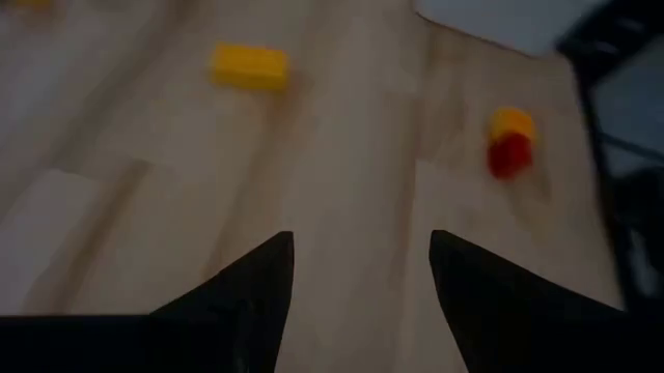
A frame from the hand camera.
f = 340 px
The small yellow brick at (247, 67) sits 9.3 inches from the gripper's fingertips.
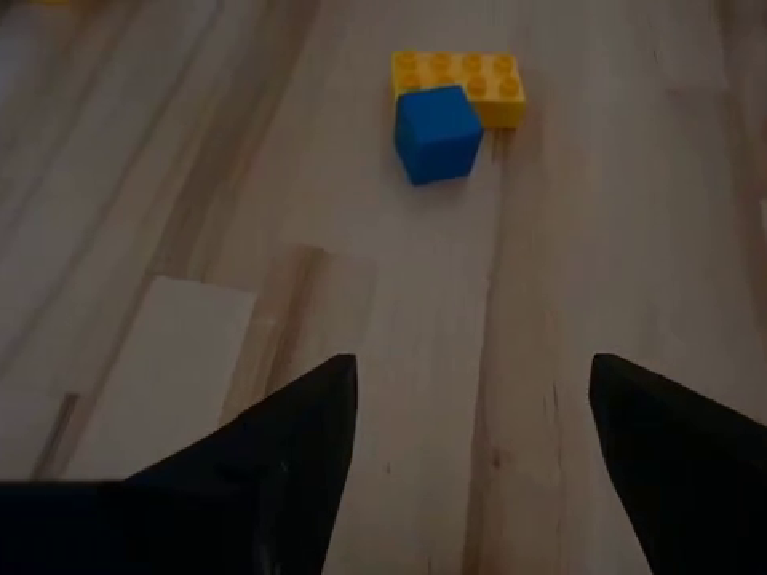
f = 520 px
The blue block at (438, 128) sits 5.6 inches from the gripper's fingertips.
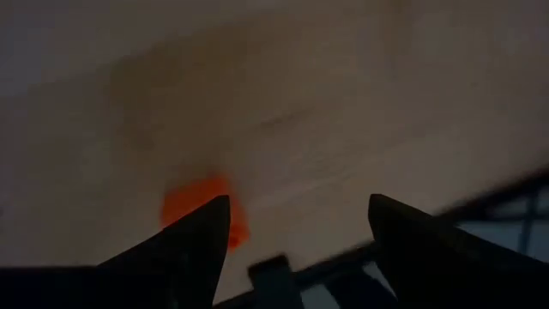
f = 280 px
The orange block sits 2.7 inches from the gripper's fingertips.
